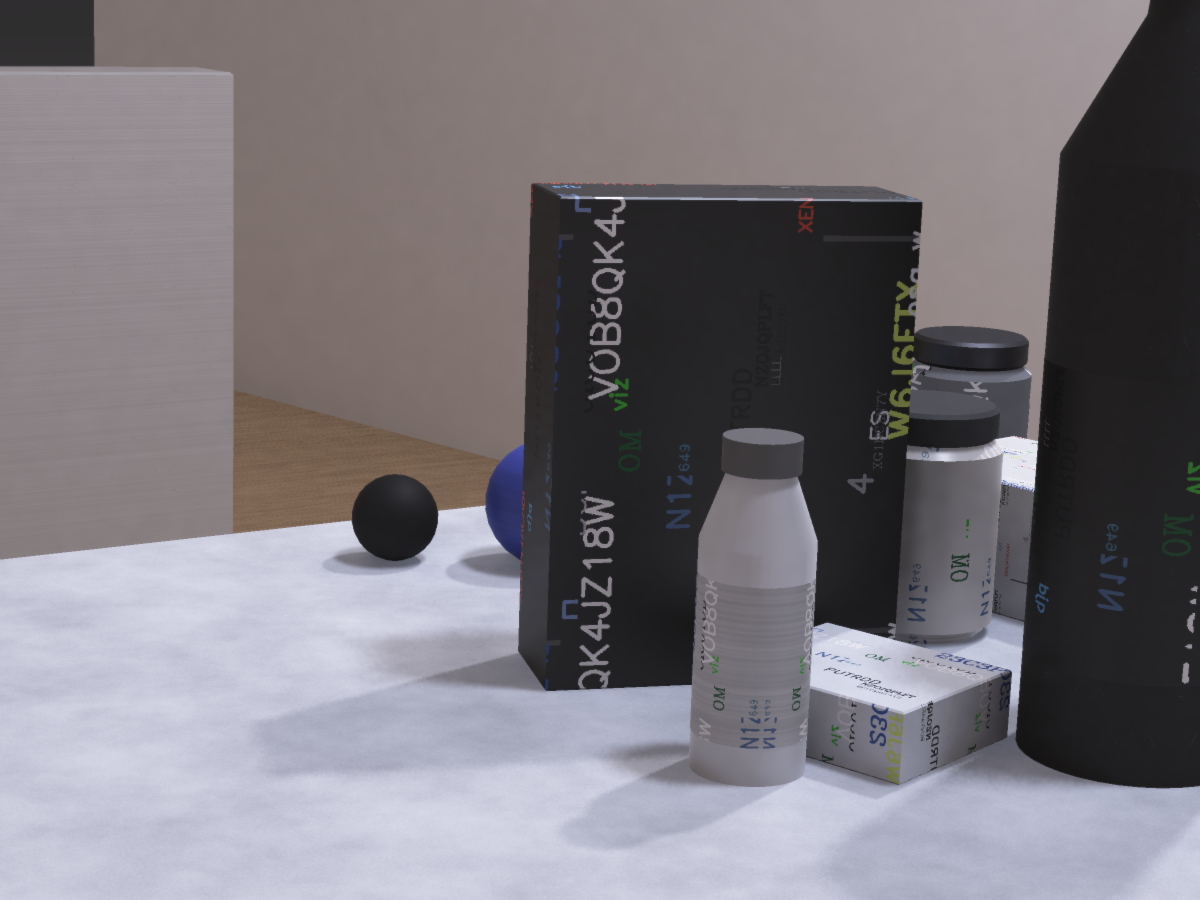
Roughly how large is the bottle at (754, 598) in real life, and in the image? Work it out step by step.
Real span ≈ 13.3 cm
Edges: (746, 786), (763, 428)
Span in the image = √((763 - 746)² + (786 - 428)²) = 358 px
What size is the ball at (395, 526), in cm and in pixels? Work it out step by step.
Real span ≈ 4.2 cm
Edges: (395, 474), (395, 560)
Span in the image = 560 - 474 = 86 px
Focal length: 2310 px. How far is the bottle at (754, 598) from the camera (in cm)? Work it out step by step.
Depth = focal length × real span / span in the image = 2310 × 13.3 / 358 = 85.8 cm
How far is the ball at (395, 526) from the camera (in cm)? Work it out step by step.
Depth = focal length × real span / span in the image = 2310 × 4.2 / 86 = 112.8 cm
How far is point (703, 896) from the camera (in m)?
0.755
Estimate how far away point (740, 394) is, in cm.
95.1
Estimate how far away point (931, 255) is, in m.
4.062
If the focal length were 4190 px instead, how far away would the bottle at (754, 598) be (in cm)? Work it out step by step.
Depth = focal length × real span / span in the image = 4190 × 13.3 / 358 = 155.7 cm
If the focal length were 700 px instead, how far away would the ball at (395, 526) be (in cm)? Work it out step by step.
Depth = focal length × real span / span in the image = 700 × 4.2 / 86 = 34.2 cm
